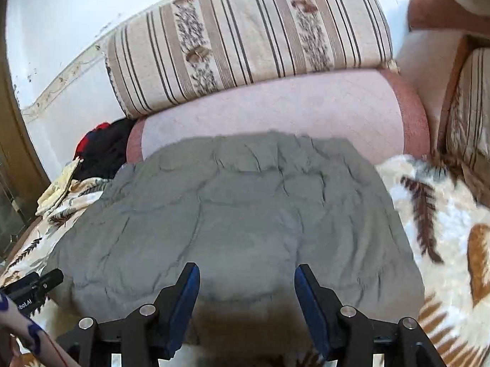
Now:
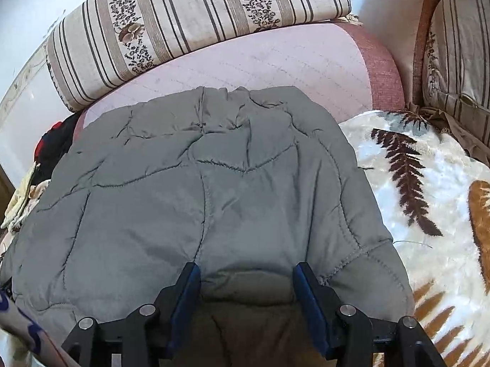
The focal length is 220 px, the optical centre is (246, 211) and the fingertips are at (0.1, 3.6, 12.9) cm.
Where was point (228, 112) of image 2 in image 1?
[300, 159]
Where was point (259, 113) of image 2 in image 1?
[323, 162]
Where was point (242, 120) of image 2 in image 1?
[310, 167]
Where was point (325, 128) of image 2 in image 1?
[373, 179]
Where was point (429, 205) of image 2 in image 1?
[437, 240]
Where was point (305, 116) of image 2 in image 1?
[360, 170]
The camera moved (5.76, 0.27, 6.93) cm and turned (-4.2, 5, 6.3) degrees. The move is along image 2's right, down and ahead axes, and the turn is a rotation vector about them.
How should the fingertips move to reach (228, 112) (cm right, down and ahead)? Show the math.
In image 1: (300, 159)
Lens distortion: too large to triangulate
Depth ≈ 20.6 cm
Right of the camera ≈ -1.8 cm
Down from the camera ≈ -10.0 cm
From the fingertips = (right, down, depth) − fingertips = (-1.8, -10.0, 20.6) − (0.1, 3.6, 12.9) = (-1.9, -13.6, 7.7) cm
Would closing now pinch that exact spot? no
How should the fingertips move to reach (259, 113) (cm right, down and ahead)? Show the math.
In image 1: (323, 162)
Lens distortion: too large to triangulate
Depth ≈ 19.1 cm
Right of the camera ≈ 1.2 cm
Down from the camera ≈ -9.1 cm
From the fingertips = (right, down, depth) − fingertips = (1.2, -9.1, 19.1) − (0.1, 3.6, 12.9) = (1.1, -12.7, 6.2) cm
Would closing now pinch that exact spot? no
